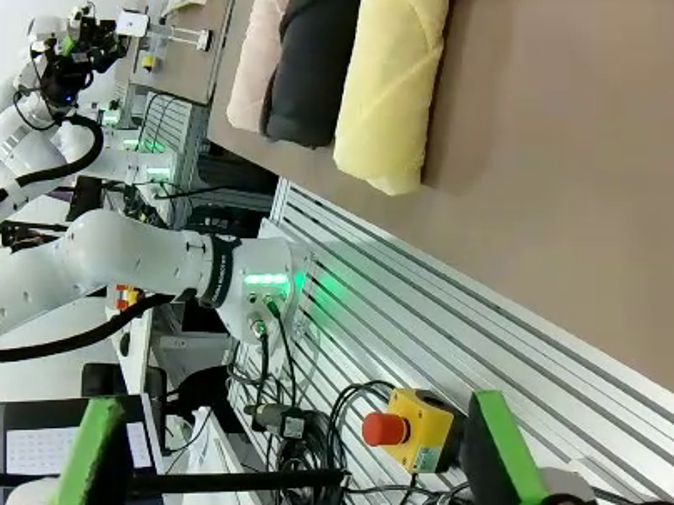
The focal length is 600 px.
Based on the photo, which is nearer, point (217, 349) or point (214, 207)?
point (214, 207)

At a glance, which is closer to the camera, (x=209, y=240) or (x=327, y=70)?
(x=327, y=70)

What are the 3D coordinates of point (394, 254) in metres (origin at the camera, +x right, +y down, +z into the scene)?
(0.077, 0.002, 0.806)

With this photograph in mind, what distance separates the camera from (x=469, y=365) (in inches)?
25.86

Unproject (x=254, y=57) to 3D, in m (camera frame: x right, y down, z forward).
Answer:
(-0.109, -0.262, 0.782)

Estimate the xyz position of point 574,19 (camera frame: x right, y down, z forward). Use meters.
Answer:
(0.169, -0.165, 0.388)

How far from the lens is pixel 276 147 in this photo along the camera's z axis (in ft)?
2.73

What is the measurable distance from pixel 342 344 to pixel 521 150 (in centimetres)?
52.6

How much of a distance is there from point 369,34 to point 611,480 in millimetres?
442

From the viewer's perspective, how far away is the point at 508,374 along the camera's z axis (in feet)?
1.99

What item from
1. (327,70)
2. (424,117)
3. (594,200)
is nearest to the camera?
(594,200)

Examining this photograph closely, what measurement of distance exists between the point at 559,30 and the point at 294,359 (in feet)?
2.46

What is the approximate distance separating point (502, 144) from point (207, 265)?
64.1cm

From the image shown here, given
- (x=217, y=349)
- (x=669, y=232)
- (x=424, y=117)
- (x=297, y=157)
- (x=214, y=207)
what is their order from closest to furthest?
(x=669, y=232) < (x=424, y=117) < (x=297, y=157) < (x=214, y=207) < (x=217, y=349)

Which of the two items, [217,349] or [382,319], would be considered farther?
[217,349]

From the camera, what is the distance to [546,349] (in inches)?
22.18

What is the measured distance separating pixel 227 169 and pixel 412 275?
1435 mm

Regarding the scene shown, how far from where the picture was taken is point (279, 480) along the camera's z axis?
0.73 m

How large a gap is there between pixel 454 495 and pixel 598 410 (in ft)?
0.67

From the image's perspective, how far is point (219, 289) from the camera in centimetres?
100.3

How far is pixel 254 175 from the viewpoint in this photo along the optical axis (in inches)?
83.72

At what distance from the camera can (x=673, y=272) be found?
12.28 inches

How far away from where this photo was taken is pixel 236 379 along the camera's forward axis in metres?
1.15
